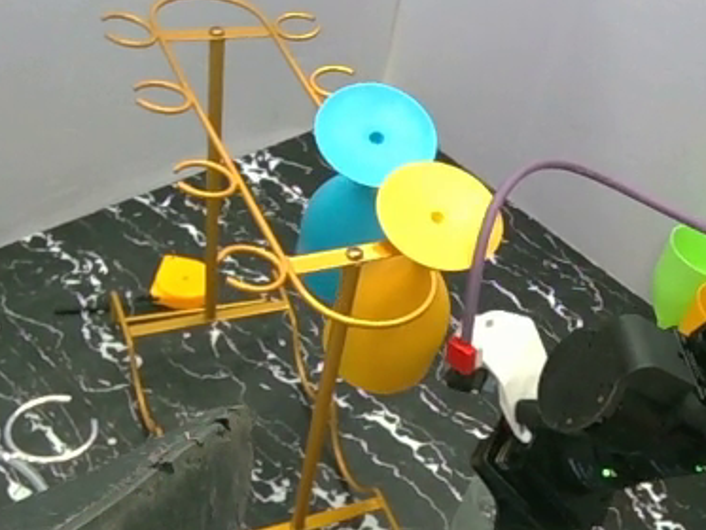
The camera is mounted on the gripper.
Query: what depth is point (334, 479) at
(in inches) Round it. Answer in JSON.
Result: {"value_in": 29}
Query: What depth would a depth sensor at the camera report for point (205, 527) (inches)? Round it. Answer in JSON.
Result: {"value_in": 5}
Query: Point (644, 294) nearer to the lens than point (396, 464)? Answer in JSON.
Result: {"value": false}
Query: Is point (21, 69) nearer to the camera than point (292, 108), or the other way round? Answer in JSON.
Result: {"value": "point (21, 69)"}
